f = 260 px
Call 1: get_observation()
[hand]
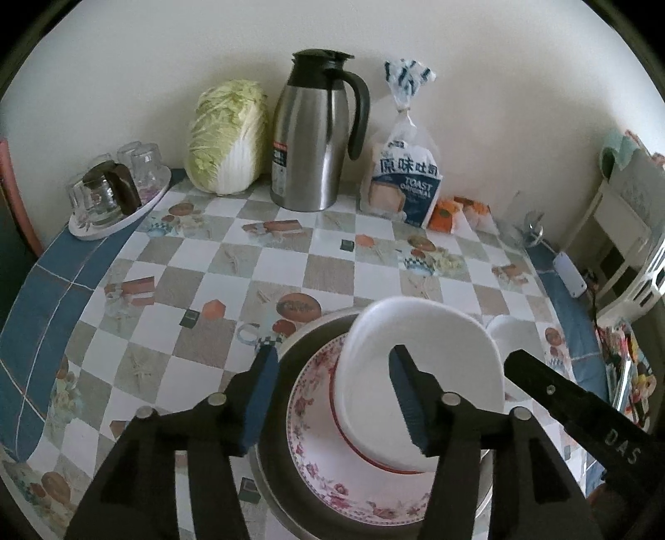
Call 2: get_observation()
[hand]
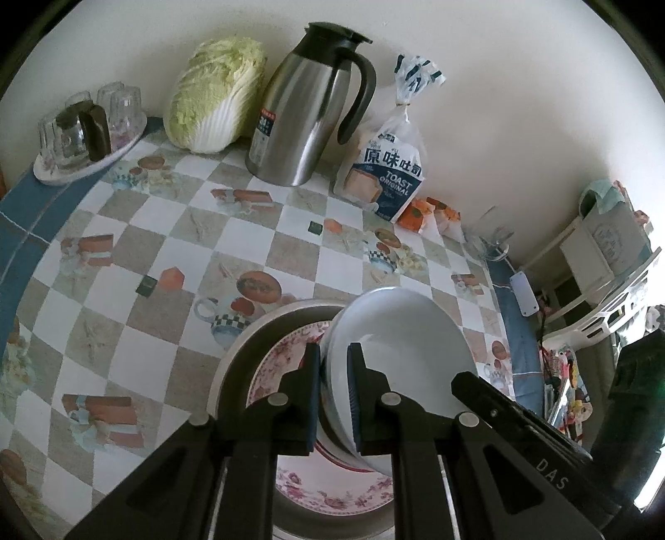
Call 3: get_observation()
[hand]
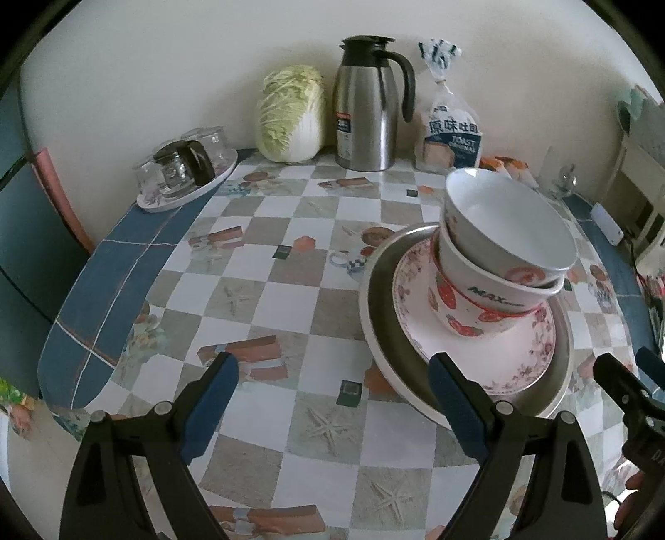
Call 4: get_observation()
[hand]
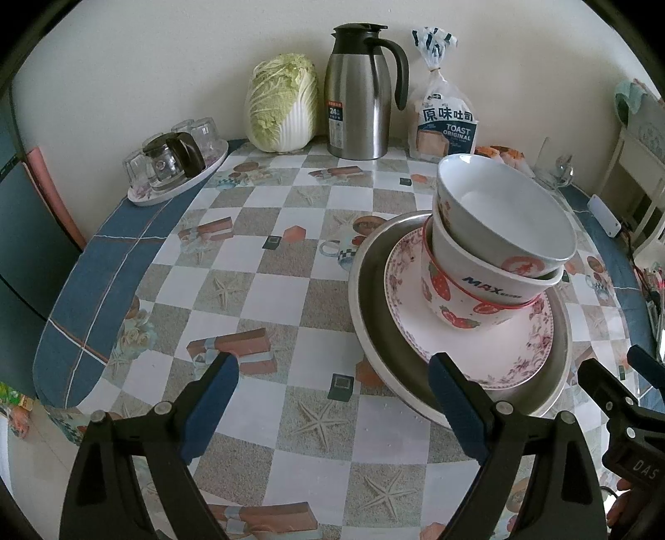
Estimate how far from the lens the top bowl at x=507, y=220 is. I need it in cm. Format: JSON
{"answer_cm": 16.3}
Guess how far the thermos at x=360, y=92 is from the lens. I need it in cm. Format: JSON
{"answer_cm": 34.7}
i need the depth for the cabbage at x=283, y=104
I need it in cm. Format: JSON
{"answer_cm": 36.4}
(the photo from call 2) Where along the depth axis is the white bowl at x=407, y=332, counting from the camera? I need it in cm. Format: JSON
{"answer_cm": 16.8}
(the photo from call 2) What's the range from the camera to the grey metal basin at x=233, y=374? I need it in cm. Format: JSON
{"answer_cm": 17.3}
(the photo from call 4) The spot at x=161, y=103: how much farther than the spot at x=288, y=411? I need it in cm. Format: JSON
{"answer_cm": 23.8}
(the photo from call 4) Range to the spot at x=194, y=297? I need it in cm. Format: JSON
{"answer_cm": 28.1}
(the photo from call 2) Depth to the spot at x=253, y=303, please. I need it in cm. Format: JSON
{"answer_cm": 27.7}
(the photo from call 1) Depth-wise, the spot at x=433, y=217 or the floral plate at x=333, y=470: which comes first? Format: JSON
{"answer": "floral plate at x=333, y=470"}
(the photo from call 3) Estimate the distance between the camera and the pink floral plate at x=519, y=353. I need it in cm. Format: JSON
{"answer_cm": 19.2}
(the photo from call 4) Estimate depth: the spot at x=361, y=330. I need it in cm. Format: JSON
{"answer_cm": 17.9}
